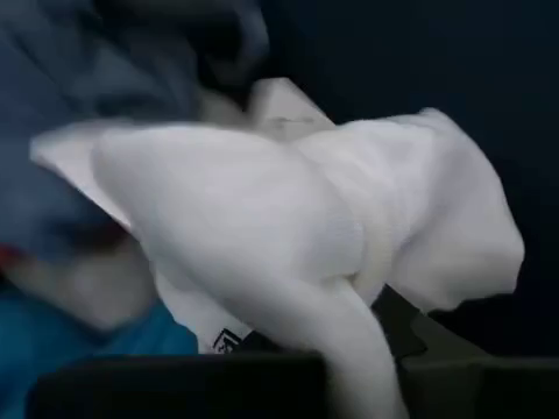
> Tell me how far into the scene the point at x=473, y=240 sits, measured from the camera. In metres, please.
Somewhere near 0.108 m.
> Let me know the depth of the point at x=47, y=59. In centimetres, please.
I'd estimate 12.0 cm.
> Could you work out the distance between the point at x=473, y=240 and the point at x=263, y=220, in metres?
Looks like 0.071 m.
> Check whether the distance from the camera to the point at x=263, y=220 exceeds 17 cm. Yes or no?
No
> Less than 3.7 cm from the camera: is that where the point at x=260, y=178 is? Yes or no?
No
